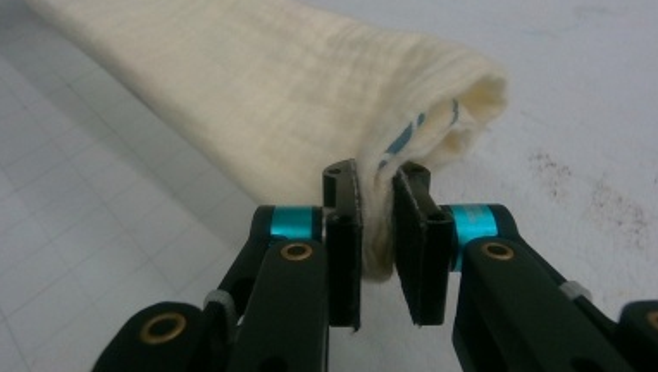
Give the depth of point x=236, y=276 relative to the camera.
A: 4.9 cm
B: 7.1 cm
B
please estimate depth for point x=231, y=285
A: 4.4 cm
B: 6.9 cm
B
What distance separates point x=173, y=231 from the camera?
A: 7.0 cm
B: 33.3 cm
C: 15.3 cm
C
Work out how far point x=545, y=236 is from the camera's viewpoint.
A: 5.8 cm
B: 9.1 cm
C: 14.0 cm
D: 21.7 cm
C
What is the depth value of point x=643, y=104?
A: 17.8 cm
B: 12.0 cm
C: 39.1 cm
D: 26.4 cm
A
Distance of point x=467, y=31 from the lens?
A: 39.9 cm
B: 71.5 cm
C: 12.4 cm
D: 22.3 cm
D
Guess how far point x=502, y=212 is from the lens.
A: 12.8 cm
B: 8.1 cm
B
